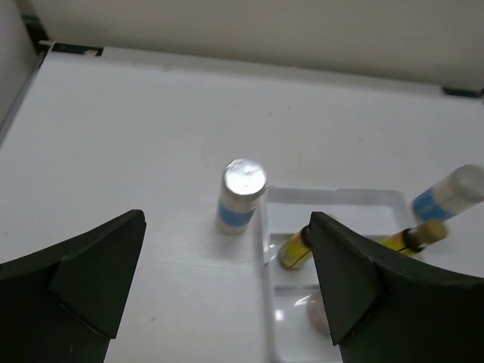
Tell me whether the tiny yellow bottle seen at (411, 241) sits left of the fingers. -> No
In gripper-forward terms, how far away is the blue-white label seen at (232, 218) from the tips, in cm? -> 16.2 cm
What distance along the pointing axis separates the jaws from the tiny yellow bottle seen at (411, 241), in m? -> 0.116 m
